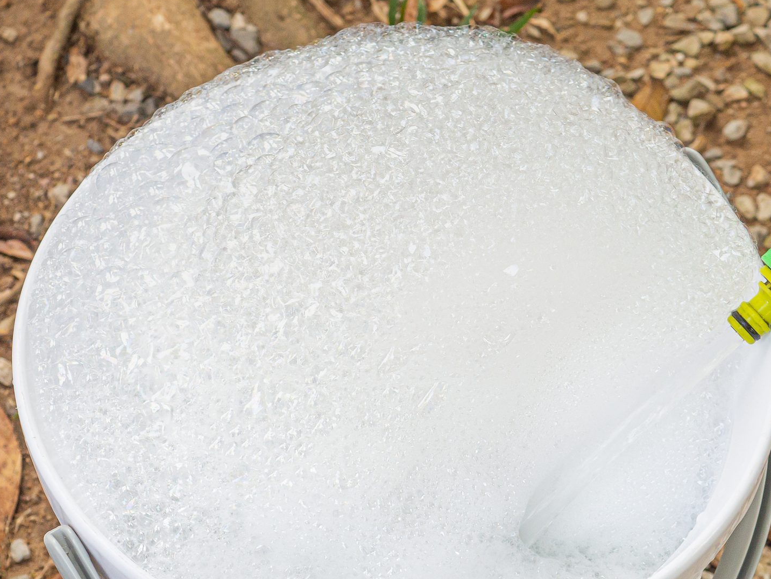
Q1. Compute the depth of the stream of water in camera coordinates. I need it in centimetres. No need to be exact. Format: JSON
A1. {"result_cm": 58}

